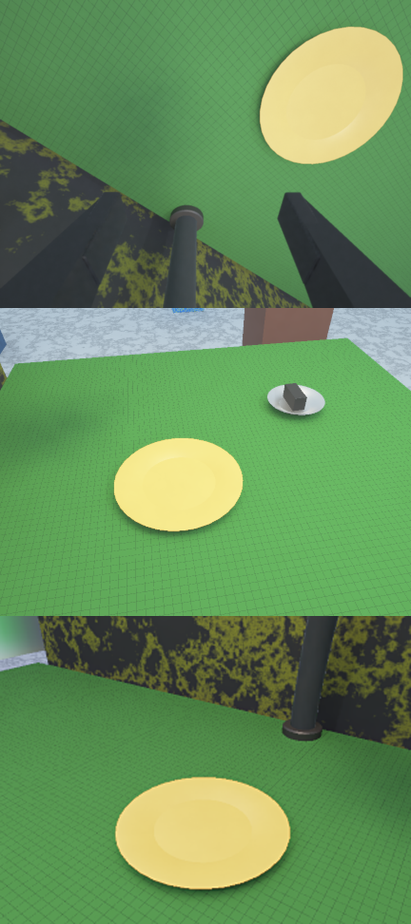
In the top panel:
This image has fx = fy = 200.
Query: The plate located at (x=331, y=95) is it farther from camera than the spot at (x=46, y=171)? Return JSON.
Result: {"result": false}
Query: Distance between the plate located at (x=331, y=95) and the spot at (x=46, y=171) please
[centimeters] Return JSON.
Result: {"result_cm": 61.2}
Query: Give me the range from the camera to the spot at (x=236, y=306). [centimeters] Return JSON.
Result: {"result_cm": 58.4}
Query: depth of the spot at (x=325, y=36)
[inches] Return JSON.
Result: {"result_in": 12.3}
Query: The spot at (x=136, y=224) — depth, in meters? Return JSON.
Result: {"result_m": 0.519}
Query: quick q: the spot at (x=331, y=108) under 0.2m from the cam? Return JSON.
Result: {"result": false}
